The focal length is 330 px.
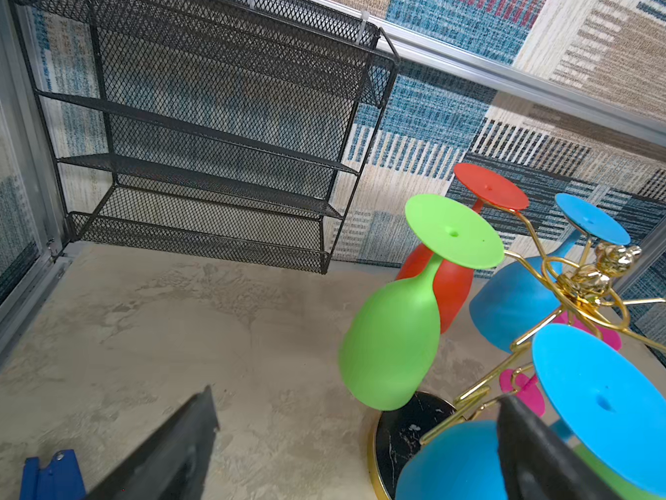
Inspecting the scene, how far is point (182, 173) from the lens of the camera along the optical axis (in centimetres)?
49.3

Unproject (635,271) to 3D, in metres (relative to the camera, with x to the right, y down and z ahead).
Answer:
(0.754, 0.050, 0.782)

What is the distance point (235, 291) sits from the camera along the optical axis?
542mm

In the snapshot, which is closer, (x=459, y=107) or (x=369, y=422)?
(x=369, y=422)

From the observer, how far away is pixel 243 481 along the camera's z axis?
0.372 m

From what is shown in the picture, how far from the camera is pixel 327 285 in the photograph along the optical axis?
601mm

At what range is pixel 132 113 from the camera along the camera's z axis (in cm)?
41.4

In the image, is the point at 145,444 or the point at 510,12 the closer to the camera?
the point at 145,444

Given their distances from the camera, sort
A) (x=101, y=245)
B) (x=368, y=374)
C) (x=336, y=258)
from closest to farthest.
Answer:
(x=368, y=374), (x=101, y=245), (x=336, y=258)

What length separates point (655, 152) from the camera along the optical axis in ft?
1.984

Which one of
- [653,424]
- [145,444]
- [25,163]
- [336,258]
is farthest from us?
[336,258]

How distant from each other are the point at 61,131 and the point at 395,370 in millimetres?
529

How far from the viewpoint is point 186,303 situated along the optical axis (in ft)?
1.660

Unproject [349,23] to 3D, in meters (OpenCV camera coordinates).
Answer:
(0.020, -0.256, 0.383)

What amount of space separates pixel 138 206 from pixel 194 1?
11.29 inches

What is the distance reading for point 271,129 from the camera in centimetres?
50.9

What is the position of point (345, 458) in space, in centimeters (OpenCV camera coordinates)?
(1.6, 22.7, 41.0)

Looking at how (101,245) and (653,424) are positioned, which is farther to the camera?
(101,245)

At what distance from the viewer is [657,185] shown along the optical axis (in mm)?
660

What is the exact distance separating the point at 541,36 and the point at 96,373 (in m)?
0.718

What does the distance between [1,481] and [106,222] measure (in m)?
0.265

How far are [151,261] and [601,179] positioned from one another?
85.1 centimetres

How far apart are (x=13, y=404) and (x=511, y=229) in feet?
2.641
